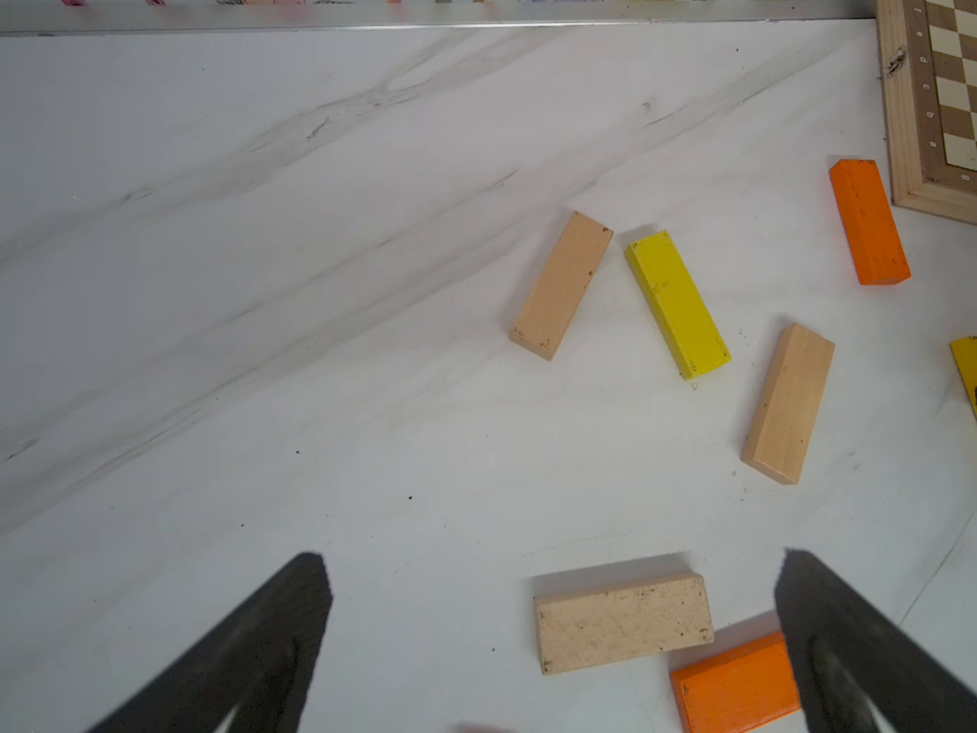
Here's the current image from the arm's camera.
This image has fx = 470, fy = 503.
How far left/right must the TCP travel to sit in line with the yellow block at pixel <671, 294> in centimeters? Number only. Count right as positive.
7.2
How far left/right must the TCP travel to sit in line with the orange block at pixel <858, 189> in centimeters? Number only. Positive means right.
21.8
How far left/right must the TCP travel to sit in line with the broad beige block at pixel <643, 618> in centimeters? Number only. Positive means right.
4.4
How far is the broad beige block at pixel <643, 618> from me, looking through this camera in centimeters? Number only.
23.7
Distance from the jaw tips to the yellow block at pixel <671, 294> along the approach axis in centimeters? Number only.
20.6
Need the vertical delta between the gripper's pointing axis and the orange block at pixel <858, 189> in tool coordinates. Answer in centimeters. Number only. Use signs: + is up.
1.0
Compute the distance along the gripper's forward axis from the finger tips to the orange block at pixel <858, 189>. Answer in centimeters. Number only.
27.8
